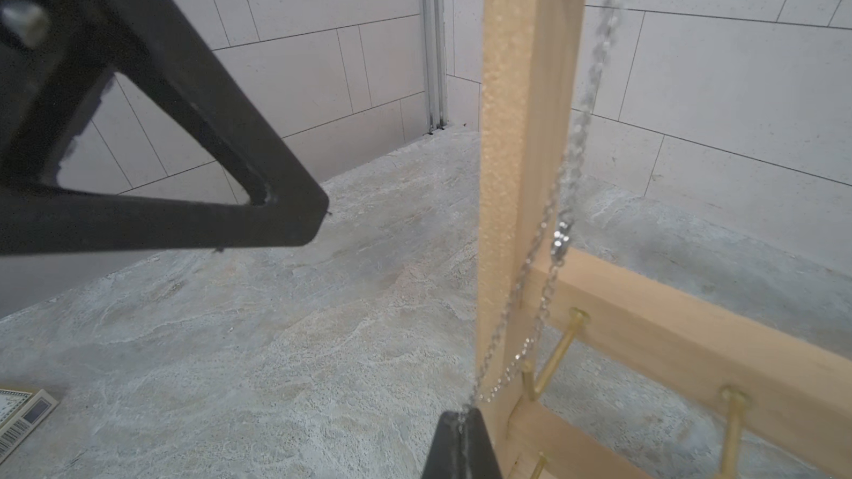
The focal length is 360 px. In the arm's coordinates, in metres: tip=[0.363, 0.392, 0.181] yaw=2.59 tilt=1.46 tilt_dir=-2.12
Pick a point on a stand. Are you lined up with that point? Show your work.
Stand: at (515, 102)
Where the gripper would land, going straight down: below the picture
Gap right in the picture ≈ 0.014 m
Gap up in the picture ≈ 0.029 m
Picture right, in the arm's axes = (cos(yaw), sin(yaw)) = (cos(2.59), sin(2.59)) = (-0.852, 0.524)
Picture up, in the arm's axes = (-sin(yaw), cos(yaw)) = (-0.524, -0.852)
Move = gap right · picture right + gap up · picture up = 0.014 · (-0.852, 0.524) + 0.029 · (-0.524, -0.852) = (-0.027, -0.017) m
Target = tip + move = (0.363, 0.392) + (-0.027, -0.017) = (0.336, 0.375) m
Length of the move = √((-0.027)² + (-0.017)²) = 0.032 m
Lined up (within 0.02 m)? 0.032 ≥ 0.02, so no
